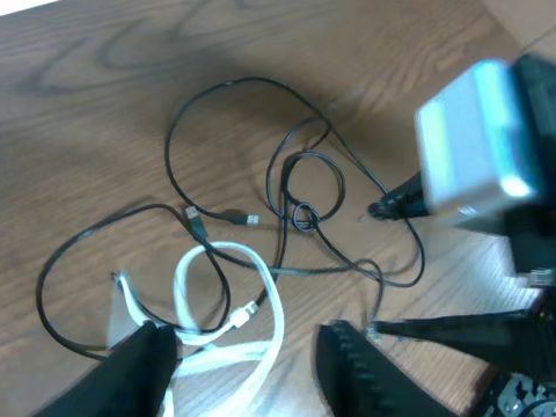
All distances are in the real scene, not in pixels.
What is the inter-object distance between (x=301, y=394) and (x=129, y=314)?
8.21 inches

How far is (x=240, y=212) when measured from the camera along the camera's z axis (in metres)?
0.46

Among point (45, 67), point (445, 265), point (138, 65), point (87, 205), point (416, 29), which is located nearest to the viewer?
point (87, 205)

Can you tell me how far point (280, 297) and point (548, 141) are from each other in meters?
0.38

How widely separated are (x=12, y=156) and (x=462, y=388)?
0.61 meters

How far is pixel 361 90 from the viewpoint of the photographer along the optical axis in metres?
0.62

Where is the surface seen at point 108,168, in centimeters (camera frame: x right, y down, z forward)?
(-19.5, -4.6, 41.6)

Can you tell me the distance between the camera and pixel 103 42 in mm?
467

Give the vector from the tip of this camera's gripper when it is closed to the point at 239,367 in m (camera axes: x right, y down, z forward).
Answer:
(-0.034, 0.138, 0.308)

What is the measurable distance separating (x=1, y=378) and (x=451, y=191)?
1.297 feet

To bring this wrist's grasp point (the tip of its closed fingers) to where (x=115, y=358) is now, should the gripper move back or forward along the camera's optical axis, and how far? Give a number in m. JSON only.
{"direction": "back", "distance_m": 0.026}

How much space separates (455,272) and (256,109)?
0.37 metres

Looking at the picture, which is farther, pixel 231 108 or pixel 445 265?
pixel 445 265

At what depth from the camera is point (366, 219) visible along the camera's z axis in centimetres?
53.4

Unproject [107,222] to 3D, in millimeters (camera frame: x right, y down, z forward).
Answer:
(-187, 16, 396)

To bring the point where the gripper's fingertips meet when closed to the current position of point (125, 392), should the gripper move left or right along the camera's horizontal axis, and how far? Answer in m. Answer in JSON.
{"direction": "left", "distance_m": 0.018}

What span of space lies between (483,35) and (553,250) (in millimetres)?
863

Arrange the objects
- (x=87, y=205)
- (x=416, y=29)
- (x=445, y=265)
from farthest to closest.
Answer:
(x=416, y=29) > (x=445, y=265) > (x=87, y=205)

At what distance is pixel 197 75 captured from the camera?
1.656ft

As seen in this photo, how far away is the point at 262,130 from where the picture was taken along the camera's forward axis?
516mm

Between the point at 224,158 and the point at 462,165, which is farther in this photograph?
the point at 224,158

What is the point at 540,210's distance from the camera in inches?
3.92

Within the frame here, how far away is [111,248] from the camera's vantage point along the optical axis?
1.279ft

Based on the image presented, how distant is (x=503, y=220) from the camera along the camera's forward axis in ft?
0.36

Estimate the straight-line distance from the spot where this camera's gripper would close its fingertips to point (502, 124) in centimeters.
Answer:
8.6

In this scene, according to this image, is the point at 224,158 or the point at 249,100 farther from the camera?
the point at 249,100

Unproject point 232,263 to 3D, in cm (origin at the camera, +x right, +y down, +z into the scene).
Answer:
(-5.4, 6.4, 43.7)
